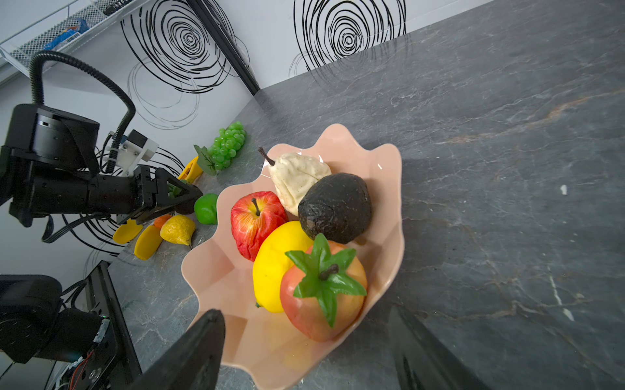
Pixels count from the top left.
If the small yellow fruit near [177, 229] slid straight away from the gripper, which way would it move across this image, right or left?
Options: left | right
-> left
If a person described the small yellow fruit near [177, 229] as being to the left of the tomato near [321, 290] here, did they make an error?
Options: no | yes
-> no
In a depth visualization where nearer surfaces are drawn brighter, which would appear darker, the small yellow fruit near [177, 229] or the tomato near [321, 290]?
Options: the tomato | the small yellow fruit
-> the small yellow fruit
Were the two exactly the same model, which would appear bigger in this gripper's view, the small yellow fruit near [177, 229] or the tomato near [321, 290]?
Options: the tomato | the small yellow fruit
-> the tomato
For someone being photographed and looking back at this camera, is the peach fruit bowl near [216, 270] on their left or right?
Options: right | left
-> right
